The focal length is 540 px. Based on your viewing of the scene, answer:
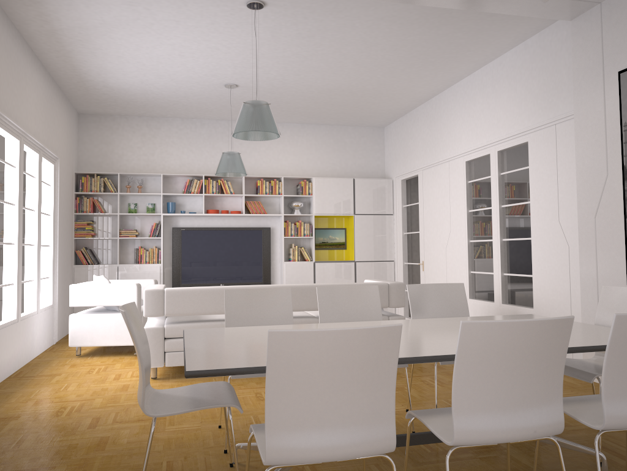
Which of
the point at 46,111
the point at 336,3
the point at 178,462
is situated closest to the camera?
the point at 178,462

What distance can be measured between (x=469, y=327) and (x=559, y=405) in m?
0.55

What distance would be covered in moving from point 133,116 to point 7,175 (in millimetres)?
3961

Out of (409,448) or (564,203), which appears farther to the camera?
(564,203)

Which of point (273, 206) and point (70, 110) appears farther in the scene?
point (273, 206)

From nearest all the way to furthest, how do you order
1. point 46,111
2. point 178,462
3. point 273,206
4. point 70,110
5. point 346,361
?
point 346,361
point 178,462
point 46,111
point 70,110
point 273,206

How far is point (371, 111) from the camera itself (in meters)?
9.06

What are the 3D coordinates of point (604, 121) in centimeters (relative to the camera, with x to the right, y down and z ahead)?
(252, -89, 472)

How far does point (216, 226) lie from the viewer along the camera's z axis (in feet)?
30.5

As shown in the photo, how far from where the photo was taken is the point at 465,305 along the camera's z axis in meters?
4.13

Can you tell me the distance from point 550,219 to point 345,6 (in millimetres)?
2995

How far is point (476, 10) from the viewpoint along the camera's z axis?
488 cm

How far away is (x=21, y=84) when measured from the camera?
573cm

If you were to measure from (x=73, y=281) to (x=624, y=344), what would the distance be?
8.05 meters

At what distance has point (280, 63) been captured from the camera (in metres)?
6.69

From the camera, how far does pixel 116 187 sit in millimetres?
8954

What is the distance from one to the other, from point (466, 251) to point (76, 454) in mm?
5441

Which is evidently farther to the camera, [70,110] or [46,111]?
[70,110]

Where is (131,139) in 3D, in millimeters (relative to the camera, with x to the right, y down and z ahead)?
(-3066, -1421, 9137)

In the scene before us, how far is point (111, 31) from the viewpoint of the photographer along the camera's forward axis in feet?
18.6

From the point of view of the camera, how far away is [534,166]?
232 inches

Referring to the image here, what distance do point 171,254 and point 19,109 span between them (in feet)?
12.8

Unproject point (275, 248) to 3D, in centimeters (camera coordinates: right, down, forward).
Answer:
(-66, 42, 953)
